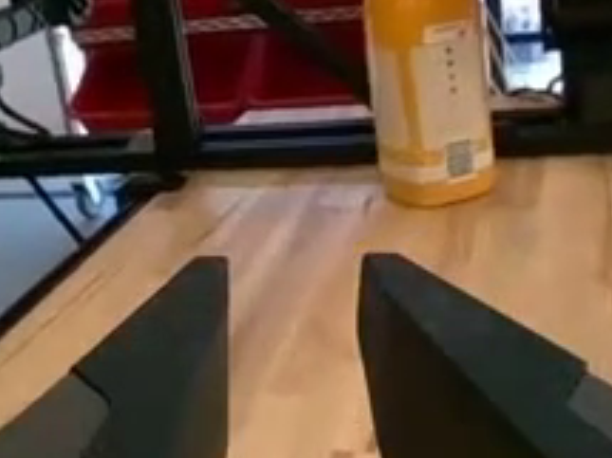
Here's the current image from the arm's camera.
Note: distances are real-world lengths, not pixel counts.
The distance separating pixel column 257, row 200 and pixel column 18, row 396 is roughly 0.279 m.
With pixel column 18, row 396 set to zero depth, pixel column 291, row 206 sits at 0.210 m.
Measured from the camera, pixel column 459, row 177 is 0.658 m away.
The range from the camera to pixel column 257, row 200 is 0.711 m.
